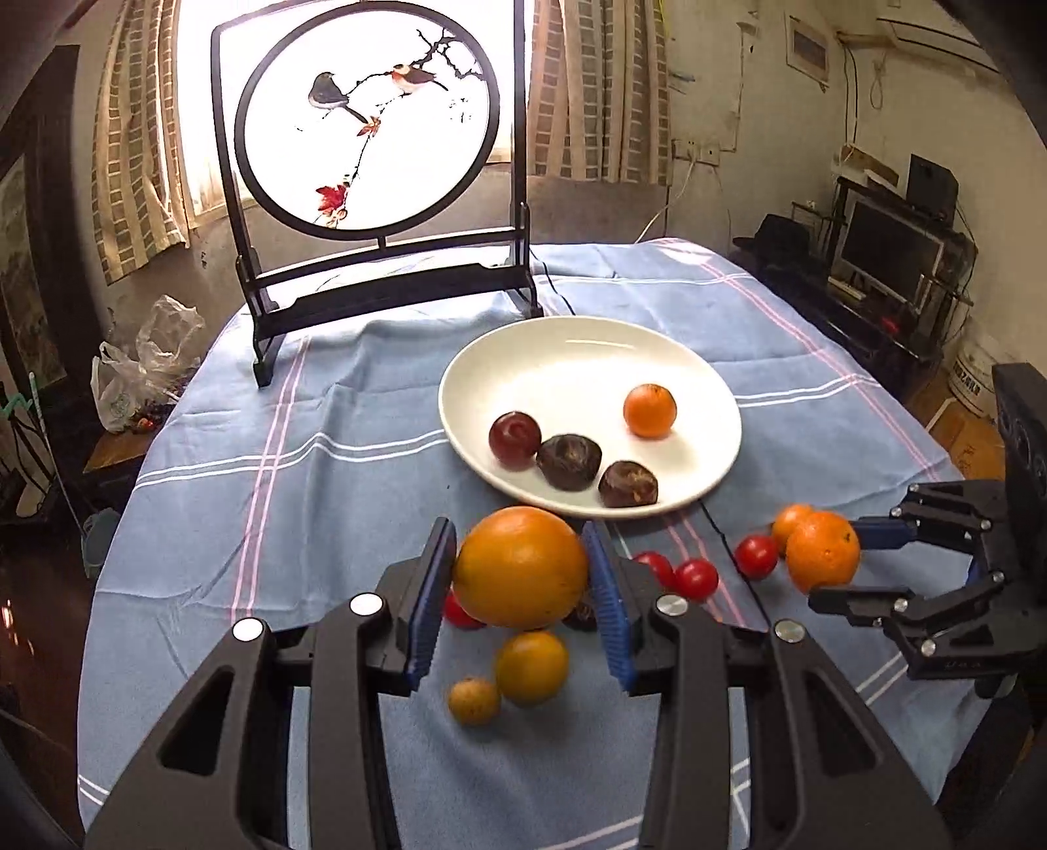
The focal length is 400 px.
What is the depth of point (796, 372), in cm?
41.0
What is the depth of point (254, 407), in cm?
36.1
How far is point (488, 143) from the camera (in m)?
0.380
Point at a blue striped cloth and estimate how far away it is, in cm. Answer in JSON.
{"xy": [274, 503], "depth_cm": 27.3}
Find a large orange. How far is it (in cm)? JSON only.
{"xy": [521, 567], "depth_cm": 10.0}
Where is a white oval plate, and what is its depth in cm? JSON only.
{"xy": [565, 370], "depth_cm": 39.5}
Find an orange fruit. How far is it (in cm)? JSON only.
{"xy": [823, 550], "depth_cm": 13.9}
